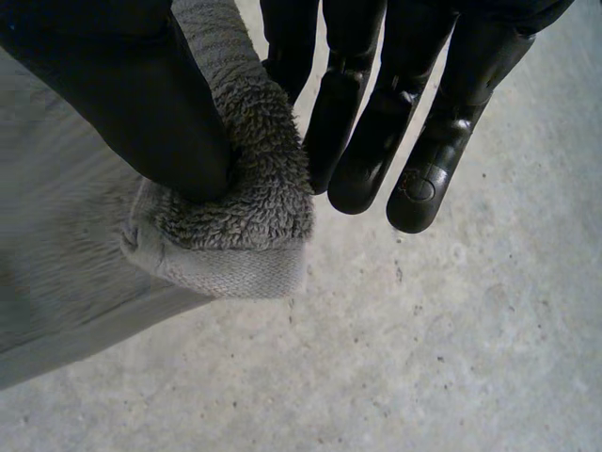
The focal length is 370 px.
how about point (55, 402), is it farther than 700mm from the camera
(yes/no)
No.
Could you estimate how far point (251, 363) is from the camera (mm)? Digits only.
541
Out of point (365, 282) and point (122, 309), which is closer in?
point (122, 309)
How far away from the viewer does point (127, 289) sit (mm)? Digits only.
489
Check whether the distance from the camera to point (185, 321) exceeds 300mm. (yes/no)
Yes.
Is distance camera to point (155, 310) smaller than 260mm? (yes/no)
No.
